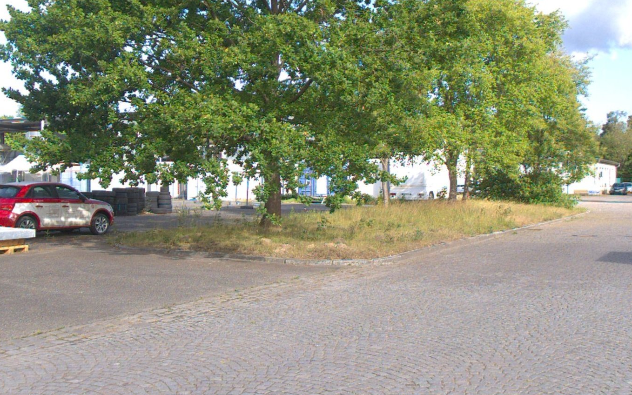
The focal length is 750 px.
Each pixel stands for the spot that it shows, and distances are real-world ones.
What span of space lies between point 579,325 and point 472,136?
76.2 feet

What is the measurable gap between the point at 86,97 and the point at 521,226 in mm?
17606

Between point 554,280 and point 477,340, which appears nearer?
point 477,340

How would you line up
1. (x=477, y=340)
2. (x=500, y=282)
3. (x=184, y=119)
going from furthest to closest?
(x=184, y=119), (x=500, y=282), (x=477, y=340)

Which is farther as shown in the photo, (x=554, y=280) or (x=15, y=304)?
(x=554, y=280)

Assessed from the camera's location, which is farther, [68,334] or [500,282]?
[500,282]

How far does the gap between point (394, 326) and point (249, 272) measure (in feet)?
17.6

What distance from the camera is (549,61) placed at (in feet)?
129

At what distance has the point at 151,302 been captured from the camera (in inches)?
384

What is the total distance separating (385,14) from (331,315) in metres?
9.44

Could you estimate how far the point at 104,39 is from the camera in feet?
46.5

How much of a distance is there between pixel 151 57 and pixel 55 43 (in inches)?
164

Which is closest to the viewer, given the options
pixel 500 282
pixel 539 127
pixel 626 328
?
pixel 626 328

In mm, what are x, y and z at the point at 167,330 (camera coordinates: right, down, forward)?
(-1591, 1357, 8005)

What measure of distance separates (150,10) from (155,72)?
2425 mm

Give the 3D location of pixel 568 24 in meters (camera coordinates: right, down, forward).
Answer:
(10.97, -7.15, 33.19)

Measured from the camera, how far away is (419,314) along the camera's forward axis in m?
9.08

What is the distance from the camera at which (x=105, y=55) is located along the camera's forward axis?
18070 mm

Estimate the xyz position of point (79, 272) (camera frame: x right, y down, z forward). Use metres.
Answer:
(-4.03, 1.22, 12.64)

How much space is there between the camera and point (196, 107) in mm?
13305

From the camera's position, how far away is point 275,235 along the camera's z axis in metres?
17.5

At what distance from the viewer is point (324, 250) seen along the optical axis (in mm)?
15729

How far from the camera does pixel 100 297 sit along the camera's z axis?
9.91 metres
